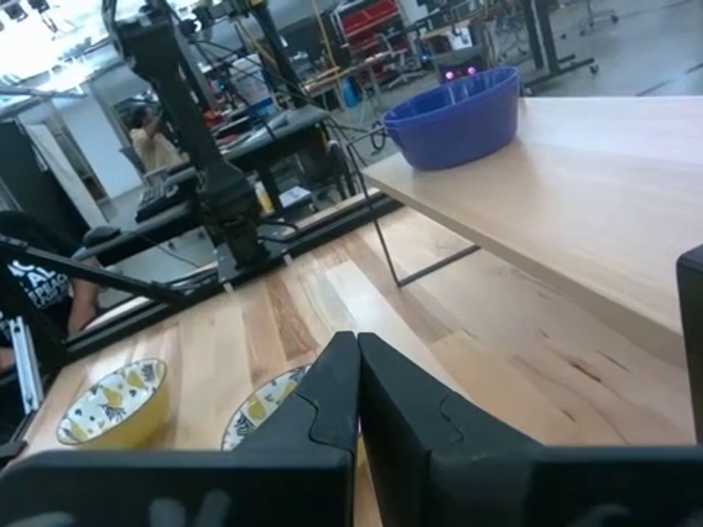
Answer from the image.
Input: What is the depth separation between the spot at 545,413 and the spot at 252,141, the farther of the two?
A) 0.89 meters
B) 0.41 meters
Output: A
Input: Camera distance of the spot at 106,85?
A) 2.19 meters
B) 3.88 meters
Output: B
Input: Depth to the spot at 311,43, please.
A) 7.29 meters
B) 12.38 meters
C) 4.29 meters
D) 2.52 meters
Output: C
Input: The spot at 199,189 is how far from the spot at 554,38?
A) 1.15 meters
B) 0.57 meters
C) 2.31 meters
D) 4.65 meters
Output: D
